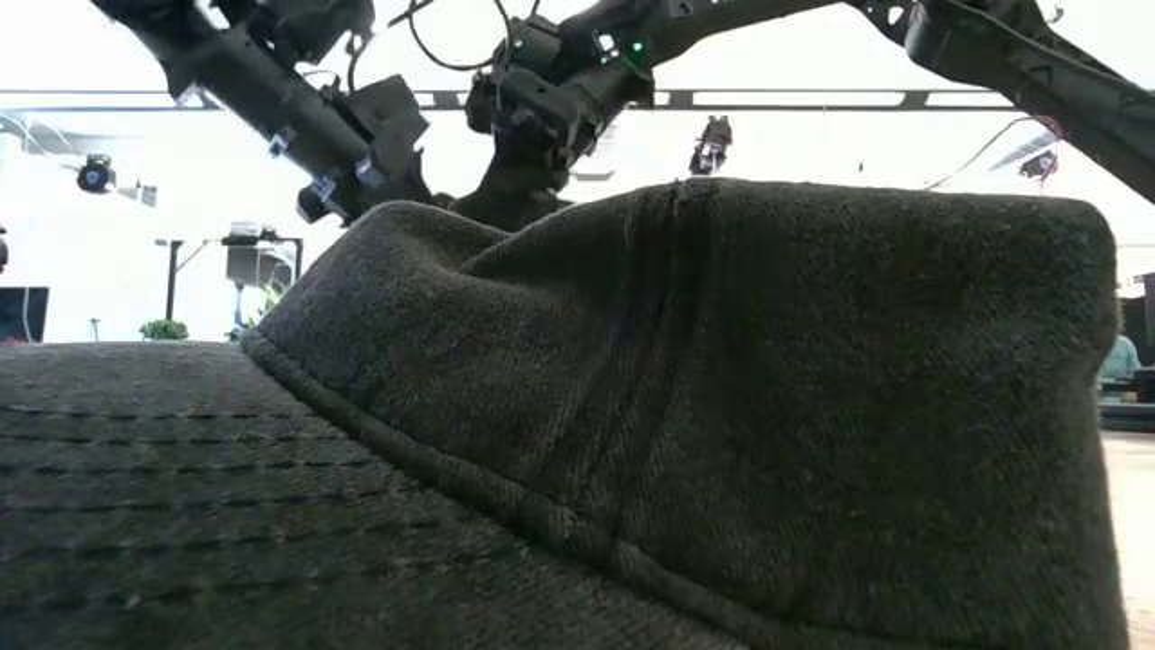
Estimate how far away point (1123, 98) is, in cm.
39.9
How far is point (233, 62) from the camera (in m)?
0.40
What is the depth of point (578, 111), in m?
0.51
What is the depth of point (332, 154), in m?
0.44
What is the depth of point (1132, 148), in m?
0.40
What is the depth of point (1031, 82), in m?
0.42
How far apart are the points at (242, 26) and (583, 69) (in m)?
0.27
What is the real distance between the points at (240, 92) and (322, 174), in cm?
7.2
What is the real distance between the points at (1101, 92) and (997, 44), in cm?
7.5
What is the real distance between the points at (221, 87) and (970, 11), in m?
0.53
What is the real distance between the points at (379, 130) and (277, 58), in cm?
10.3
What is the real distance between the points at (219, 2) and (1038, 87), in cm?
57.8
